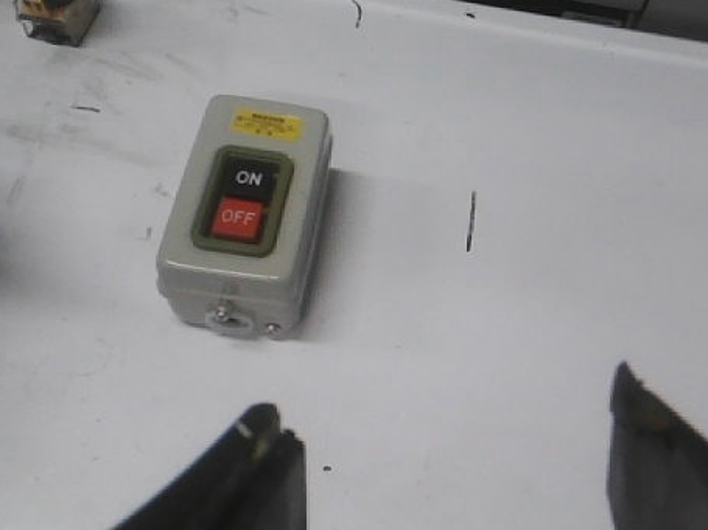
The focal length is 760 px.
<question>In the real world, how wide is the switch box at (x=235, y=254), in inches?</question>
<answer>It measures about 2.4 in.</answer>
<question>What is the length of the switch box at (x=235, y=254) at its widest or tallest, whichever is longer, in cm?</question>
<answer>It comes to about 10.6 cm.</answer>
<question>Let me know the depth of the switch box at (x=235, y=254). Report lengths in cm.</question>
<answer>Around 30.7 cm.</answer>
